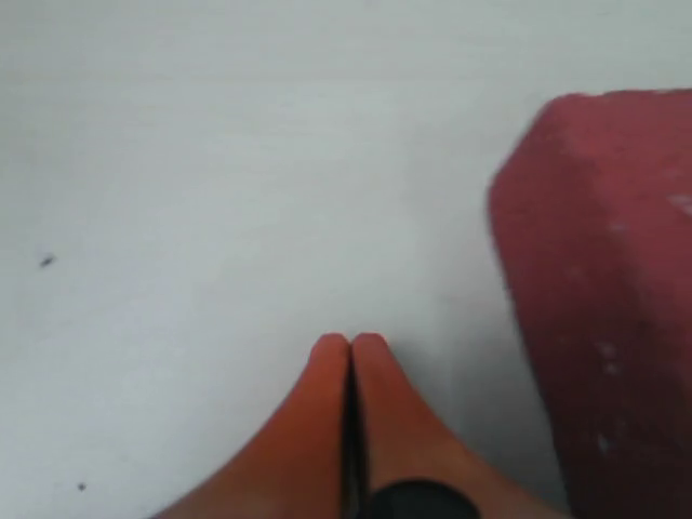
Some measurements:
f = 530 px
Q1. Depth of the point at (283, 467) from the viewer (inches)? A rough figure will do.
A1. About 3 in.

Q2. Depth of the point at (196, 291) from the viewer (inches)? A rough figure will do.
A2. About 5 in.

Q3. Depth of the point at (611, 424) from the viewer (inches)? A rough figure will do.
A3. About 4 in.

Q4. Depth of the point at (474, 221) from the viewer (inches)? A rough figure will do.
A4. About 6 in.

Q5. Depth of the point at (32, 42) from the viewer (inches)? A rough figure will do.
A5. About 6 in.

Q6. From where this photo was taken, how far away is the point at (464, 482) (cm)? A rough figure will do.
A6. I'd say 6 cm.

